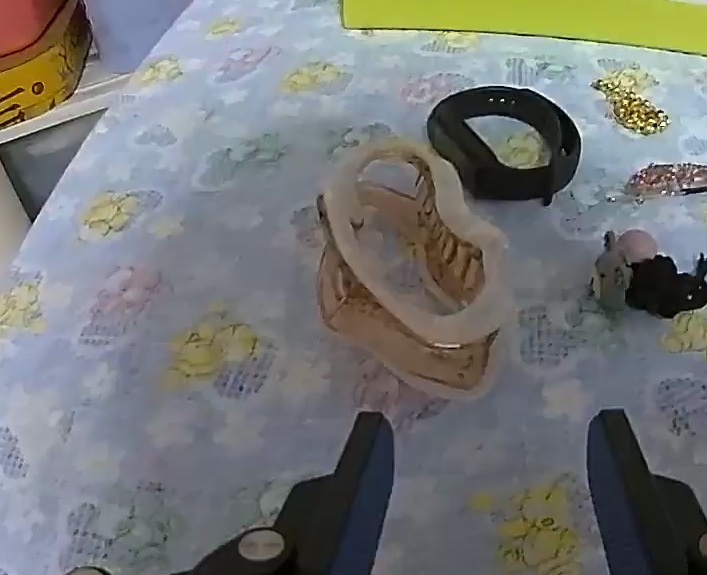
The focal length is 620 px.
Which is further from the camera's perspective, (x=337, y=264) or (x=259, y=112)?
(x=259, y=112)

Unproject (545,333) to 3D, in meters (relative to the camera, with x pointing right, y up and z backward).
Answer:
(0.060, -0.015, -0.185)

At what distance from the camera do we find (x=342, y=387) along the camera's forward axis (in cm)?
18.0

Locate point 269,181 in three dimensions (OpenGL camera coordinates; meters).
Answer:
(-0.034, 0.042, -0.241)

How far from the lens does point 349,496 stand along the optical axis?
0.092 meters

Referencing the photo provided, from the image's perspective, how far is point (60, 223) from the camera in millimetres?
238

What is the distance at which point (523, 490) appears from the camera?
15.3 centimetres

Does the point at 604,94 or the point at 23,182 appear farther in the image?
the point at 23,182

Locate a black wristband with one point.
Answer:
(504, 154)

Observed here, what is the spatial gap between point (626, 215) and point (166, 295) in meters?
0.171

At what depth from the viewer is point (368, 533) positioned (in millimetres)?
95

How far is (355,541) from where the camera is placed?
8.8 cm

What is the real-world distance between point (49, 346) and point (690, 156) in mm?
268

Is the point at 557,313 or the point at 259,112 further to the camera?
the point at 259,112

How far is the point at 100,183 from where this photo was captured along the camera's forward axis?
9.93 inches

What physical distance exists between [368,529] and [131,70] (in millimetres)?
888

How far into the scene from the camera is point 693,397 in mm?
163

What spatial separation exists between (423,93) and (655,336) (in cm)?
15.5

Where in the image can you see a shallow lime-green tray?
[566,13]
